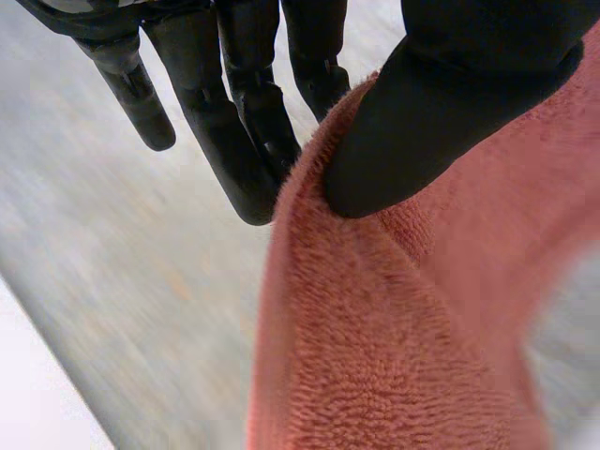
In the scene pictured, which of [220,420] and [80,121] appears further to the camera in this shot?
[80,121]

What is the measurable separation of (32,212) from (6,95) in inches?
10.50

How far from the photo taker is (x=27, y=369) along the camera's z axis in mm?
596

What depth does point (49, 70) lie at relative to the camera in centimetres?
74.5

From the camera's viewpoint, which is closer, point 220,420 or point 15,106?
point 220,420

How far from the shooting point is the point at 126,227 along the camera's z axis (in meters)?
0.655

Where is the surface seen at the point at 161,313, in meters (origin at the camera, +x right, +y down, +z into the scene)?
(-0.233, 0.143, 0.613)

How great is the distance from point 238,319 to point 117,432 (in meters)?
0.253

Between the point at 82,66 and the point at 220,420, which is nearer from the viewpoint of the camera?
the point at 220,420

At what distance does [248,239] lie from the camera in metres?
0.638

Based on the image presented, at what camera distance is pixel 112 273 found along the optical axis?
0.636 m

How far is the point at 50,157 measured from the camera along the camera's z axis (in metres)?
0.699

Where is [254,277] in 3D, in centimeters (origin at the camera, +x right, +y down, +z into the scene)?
(-7.8, 8.2, 62.1)

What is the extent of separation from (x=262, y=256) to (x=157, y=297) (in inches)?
7.55

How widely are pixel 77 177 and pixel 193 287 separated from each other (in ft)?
1.030

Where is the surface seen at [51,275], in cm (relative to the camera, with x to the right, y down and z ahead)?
(-43.9, 8.3, 64.1)

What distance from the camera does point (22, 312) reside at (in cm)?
62.2

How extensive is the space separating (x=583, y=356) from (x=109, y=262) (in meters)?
0.788

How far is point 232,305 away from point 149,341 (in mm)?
147

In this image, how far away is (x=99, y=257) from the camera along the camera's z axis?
25.36 inches

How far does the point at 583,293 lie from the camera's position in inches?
23.13
